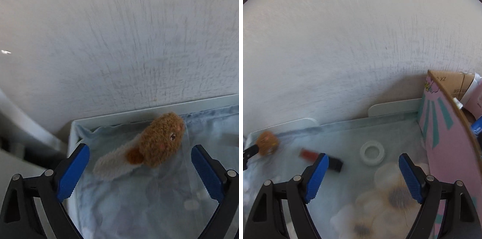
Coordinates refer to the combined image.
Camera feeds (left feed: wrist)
Prompt: For this image, determine the depth of the plush toy near (x=158, y=141). Round it.
Response: I'd estimate 17 cm.

Prompt: closer one? the spot at (x=68, y=188) / the spot at (x=130, y=195)
Response: The spot at (x=68, y=188) sits closer.

Prompt: What's the distance from my viewpoint to the spot at (x=108, y=161)? Round it.
Response: It's roughly 19 cm from the lens.

Prompt: between the spot at (x=192, y=50) and the spot at (x=224, y=188) which is further from camera
Response: I think the spot at (x=192, y=50).

